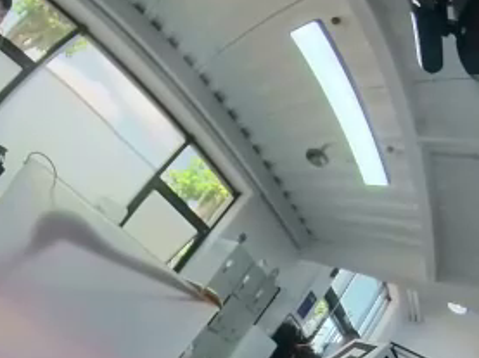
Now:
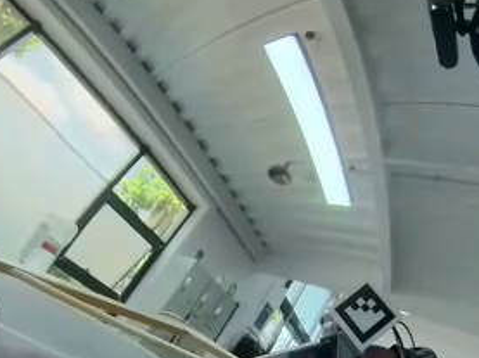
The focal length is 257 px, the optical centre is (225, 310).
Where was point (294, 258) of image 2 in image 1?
[338, 245]
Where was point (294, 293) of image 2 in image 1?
[341, 283]
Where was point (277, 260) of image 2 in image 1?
[322, 247]
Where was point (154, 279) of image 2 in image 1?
[199, 261]
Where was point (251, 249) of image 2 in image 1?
[295, 236]
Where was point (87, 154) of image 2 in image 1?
[137, 145]
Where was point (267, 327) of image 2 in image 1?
[310, 316]
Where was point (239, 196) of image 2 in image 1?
[282, 182]
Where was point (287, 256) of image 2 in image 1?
[332, 243]
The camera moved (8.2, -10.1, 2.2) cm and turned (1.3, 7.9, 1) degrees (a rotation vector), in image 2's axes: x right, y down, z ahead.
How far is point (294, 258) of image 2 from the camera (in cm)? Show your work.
Same point in image 1: (338, 245)
Lens distortion: too large to triangulate
Estimated depth: about 320.5 cm
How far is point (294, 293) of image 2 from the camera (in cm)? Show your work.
Same point in image 1: (341, 283)
Lens distortion: too large to triangulate
Estimated depth: about 384.7 cm
